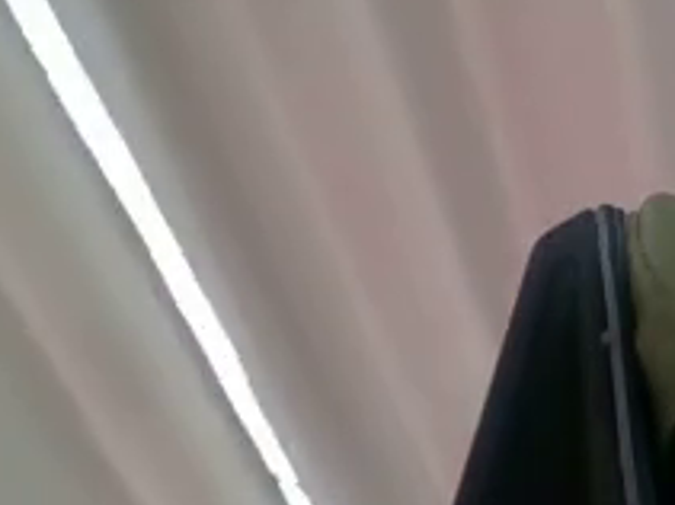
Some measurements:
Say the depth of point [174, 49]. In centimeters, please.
72.8 cm
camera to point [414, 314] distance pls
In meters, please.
0.870 m
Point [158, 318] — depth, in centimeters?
80.8 cm
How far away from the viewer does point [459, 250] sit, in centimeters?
83.0 cm
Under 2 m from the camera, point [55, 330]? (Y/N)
Y
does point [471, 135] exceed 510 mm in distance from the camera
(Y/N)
Y
